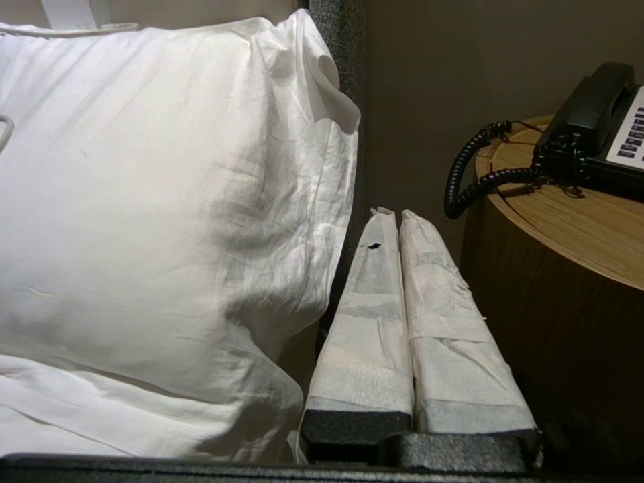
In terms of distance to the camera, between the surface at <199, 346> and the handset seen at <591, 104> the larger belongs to the handset seen at <591, 104>.
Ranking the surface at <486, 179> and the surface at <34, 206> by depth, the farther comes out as the surface at <486, 179>.
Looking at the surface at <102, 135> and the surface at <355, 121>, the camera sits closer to the surface at <102, 135>.
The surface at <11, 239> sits 0.307 meters from the camera.
